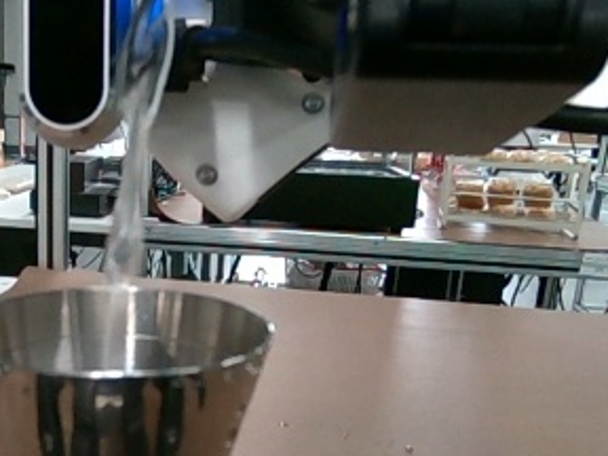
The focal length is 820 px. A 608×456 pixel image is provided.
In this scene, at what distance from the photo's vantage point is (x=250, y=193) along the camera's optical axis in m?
0.242

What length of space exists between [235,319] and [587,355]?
3.248 ft

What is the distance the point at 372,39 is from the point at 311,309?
1.020m

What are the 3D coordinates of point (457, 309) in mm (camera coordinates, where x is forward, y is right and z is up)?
(1236, 219, -121)

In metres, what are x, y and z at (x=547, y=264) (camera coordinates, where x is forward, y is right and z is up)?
(1.886, 0.521, -0.087)

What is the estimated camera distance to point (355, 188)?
1.893 metres

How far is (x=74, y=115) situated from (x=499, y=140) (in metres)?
0.092

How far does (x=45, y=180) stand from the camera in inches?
47.37

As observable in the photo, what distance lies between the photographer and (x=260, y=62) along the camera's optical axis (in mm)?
220

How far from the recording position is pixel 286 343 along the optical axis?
0.989m

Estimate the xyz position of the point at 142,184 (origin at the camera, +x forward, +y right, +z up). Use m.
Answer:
(0.182, -0.036, 0.010)

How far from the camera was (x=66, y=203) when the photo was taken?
1222mm

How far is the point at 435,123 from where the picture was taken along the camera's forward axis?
0.178m

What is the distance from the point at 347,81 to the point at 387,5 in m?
0.018

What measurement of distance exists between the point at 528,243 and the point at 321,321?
955mm

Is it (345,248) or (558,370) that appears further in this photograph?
(345,248)

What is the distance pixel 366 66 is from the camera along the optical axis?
162 millimetres

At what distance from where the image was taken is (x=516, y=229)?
2.117 m

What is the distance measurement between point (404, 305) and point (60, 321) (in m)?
1.126

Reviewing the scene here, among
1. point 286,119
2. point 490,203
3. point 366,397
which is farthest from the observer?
point 490,203

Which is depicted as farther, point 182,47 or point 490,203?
point 490,203

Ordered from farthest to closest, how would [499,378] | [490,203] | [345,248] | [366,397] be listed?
[490,203]
[345,248]
[499,378]
[366,397]

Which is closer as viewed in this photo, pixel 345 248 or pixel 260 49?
pixel 260 49
